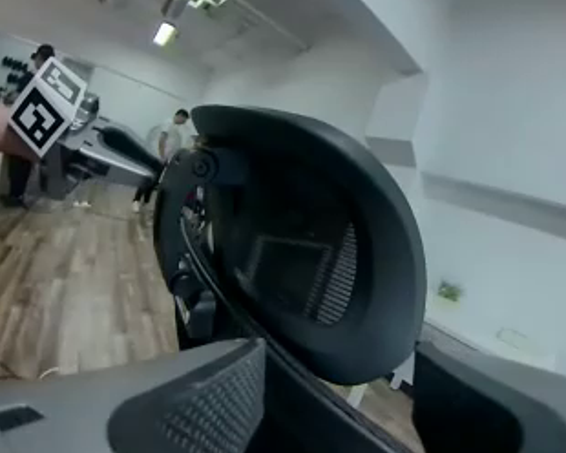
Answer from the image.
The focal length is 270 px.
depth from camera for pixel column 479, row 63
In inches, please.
About 55.9 in
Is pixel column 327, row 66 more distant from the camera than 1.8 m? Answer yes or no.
Yes
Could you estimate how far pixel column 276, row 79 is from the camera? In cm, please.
About 367.8 cm
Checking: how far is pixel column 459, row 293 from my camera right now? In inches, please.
About 59.4 in
